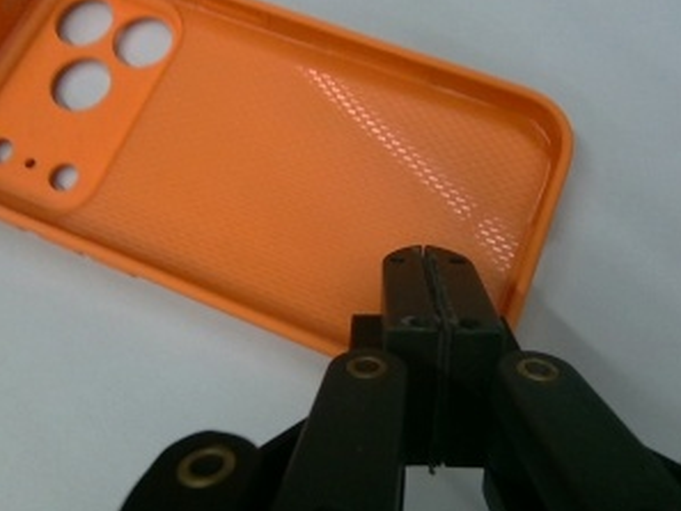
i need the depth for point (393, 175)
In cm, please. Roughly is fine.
12 cm

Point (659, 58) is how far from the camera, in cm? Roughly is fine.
12 cm

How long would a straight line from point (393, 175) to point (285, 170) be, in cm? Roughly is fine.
3 cm

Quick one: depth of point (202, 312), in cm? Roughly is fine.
12 cm

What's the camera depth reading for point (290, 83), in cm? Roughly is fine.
13 cm

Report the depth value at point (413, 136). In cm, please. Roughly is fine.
13 cm

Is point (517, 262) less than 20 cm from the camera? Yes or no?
Yes

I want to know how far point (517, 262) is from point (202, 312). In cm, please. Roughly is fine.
8 cm

